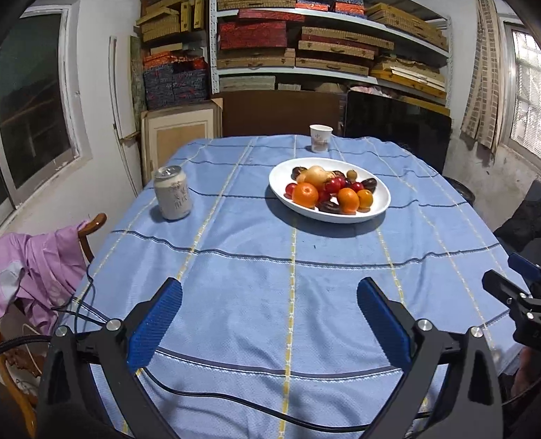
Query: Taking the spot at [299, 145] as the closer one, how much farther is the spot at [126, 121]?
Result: 48.6 cm.
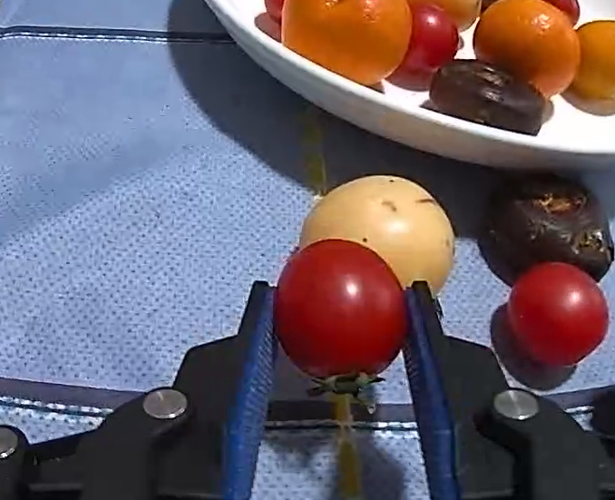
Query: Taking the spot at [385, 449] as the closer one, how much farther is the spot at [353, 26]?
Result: 3.5 cm.
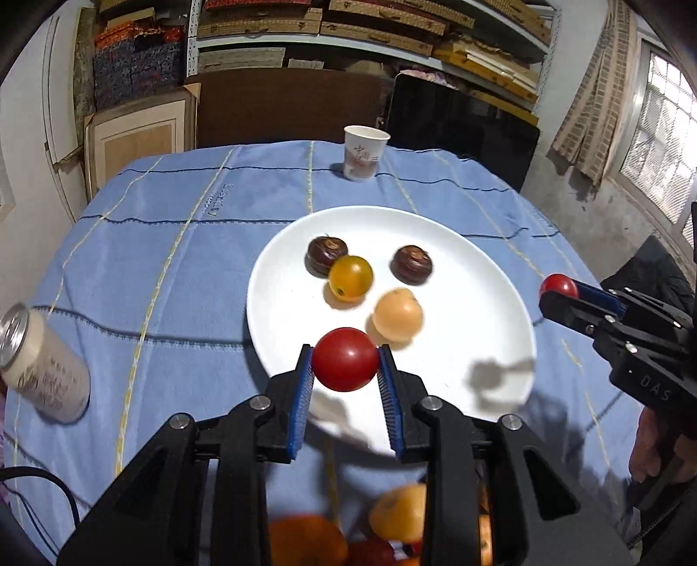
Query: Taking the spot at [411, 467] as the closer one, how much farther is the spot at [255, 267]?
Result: 4.8 cm.
